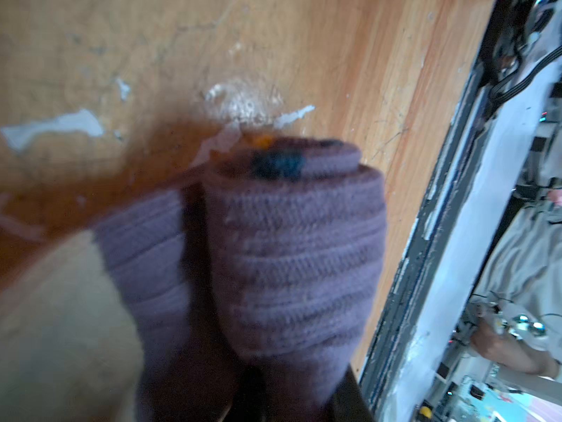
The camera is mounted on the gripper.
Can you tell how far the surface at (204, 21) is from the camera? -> 5.8 cm
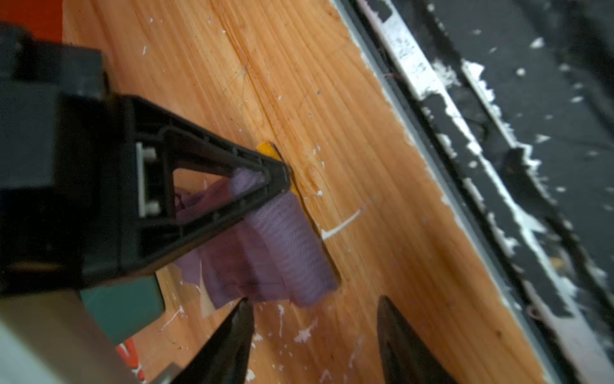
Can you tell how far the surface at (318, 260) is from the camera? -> 12.3 cm
